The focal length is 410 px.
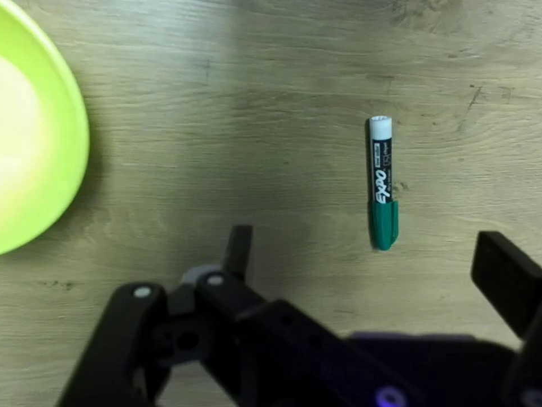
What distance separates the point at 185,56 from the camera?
1.016 ft

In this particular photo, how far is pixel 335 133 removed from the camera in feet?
1.154

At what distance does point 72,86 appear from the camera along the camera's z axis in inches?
9.57

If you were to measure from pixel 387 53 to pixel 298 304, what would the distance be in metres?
0.241

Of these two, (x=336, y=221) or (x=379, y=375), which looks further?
(x=336, y=221)

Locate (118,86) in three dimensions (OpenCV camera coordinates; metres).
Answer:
(-0.114, -0.087, 0.311)

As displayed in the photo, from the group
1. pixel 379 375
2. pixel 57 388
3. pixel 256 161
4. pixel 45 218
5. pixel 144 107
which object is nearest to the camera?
pixel 379 375

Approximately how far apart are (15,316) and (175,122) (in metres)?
0.211

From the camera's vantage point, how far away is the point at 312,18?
12.51 inches

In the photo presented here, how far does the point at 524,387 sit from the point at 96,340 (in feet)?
0.279

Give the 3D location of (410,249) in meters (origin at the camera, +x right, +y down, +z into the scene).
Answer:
(0.139, 0.045, 0.410)

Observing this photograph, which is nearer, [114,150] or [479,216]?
[114,150]

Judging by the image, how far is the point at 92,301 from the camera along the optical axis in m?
0.358

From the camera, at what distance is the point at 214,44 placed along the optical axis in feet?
1.017

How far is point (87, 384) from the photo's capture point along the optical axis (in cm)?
8.0

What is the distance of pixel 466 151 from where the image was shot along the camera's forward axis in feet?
1.265

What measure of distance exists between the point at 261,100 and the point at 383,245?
17.1cm

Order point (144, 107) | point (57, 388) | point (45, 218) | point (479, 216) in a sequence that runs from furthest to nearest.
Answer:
point (479, 216) → point (57, 388) → point (144, 107) → point (45, 218)

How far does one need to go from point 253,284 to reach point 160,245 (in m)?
0.093

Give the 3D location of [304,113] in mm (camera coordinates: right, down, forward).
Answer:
(27, -74, 339)

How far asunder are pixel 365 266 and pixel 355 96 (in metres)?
0.165

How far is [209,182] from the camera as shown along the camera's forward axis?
34.2 centimetres

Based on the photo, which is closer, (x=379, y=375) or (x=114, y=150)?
(x=379, y=375)
